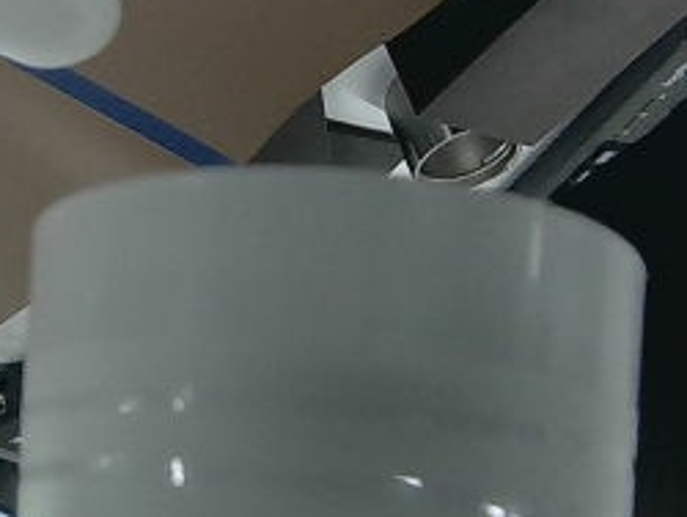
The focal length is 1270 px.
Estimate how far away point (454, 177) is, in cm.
64.2
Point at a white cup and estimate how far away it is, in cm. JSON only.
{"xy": [333, 397], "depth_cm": 10.9}
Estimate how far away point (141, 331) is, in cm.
11.6
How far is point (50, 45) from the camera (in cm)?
18.5
